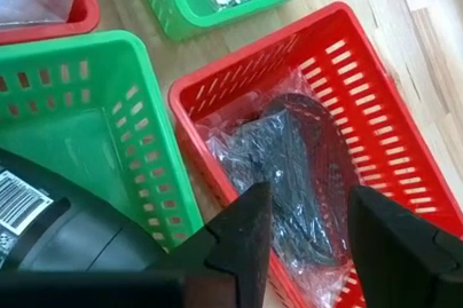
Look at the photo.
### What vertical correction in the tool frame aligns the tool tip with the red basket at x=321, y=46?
up: 27 mm

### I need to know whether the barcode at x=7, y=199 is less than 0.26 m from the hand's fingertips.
yep

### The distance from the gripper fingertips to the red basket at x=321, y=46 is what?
approximately 127 mm

